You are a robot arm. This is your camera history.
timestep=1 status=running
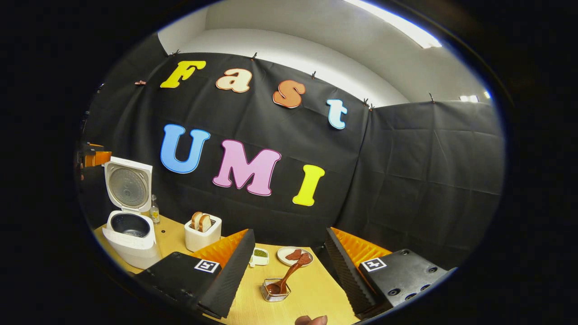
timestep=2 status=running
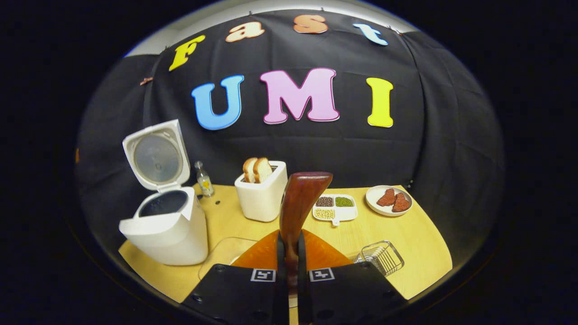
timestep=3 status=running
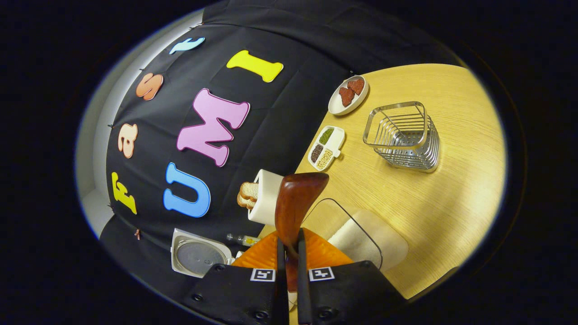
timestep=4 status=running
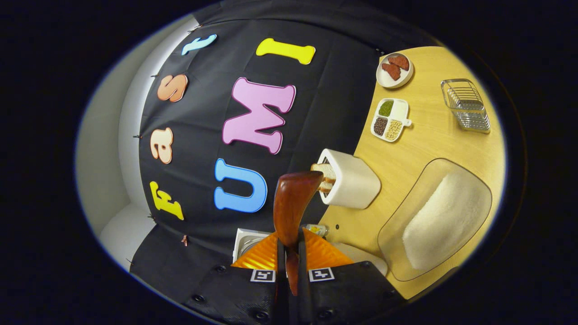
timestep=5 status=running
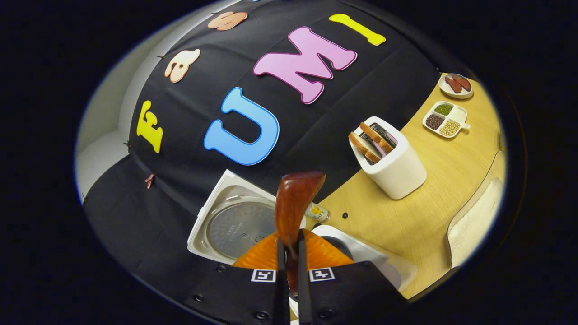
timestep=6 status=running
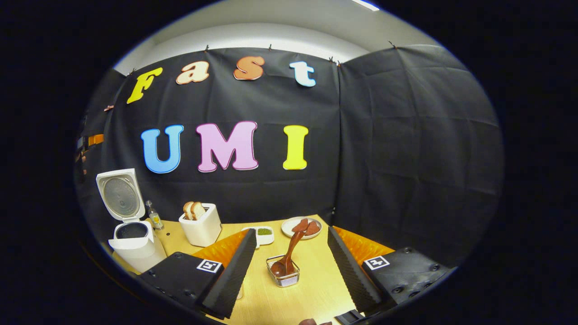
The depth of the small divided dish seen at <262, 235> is 59.9 cm.
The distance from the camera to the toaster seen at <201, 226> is 44.4 cm.
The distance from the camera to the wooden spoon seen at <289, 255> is 34.6 cm.
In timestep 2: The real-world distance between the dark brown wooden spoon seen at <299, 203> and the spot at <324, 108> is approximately 61.9 cm.
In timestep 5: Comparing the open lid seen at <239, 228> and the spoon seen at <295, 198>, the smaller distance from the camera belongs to the spoon.
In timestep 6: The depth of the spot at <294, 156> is 87.6 cm.
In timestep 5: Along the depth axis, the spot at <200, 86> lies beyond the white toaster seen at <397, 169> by 24.2 cm.
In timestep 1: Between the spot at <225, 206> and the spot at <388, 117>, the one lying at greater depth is the spot at <388, 117>.
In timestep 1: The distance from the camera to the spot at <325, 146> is 94.7 cm.
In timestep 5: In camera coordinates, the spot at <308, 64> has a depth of 41.0 cm.
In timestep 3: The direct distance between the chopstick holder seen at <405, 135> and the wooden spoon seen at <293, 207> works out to 25.6 cm.
